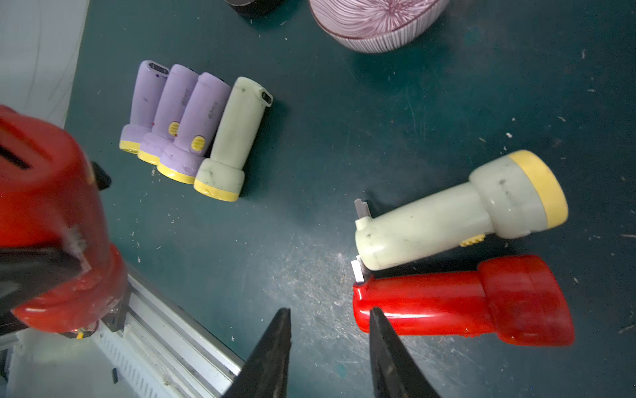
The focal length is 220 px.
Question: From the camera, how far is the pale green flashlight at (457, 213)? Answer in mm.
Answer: That's 144 mm.

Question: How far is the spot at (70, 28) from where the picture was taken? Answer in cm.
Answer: Its depth is about 47.5 cm.

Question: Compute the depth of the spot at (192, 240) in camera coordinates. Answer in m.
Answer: Estimated at 0.295 m.

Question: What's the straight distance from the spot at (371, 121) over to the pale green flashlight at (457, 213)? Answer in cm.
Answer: Roughly 10.7 cm in a straight line.

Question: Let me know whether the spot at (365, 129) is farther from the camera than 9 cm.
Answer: Yes

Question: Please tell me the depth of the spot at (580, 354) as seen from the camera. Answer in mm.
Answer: Roughly 141 mm.

